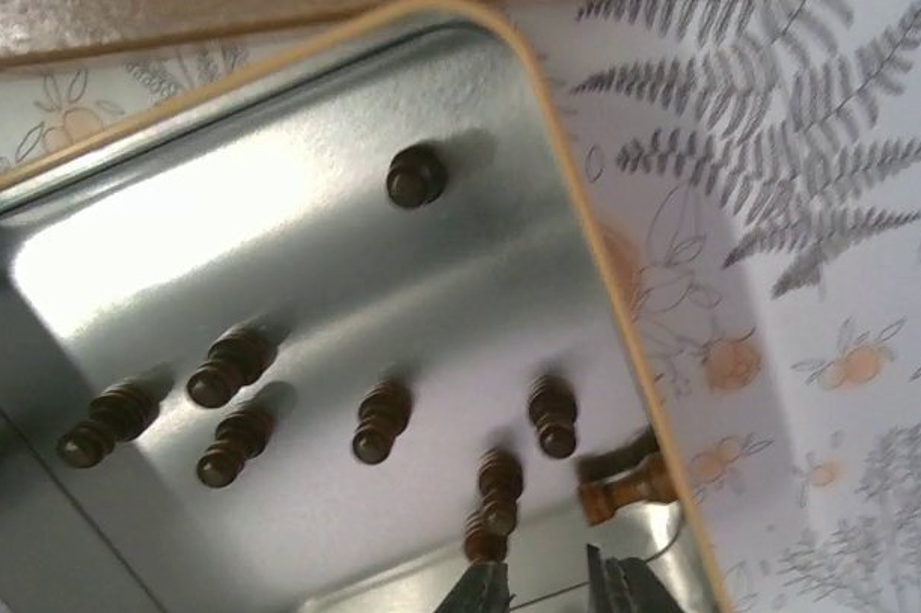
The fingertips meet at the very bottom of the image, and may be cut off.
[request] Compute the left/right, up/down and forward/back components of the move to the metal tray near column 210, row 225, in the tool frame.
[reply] left: 9.8 cm; up: 3.1 cm; forward: 10.3 cm
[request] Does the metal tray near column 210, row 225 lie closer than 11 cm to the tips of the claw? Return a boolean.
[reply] false
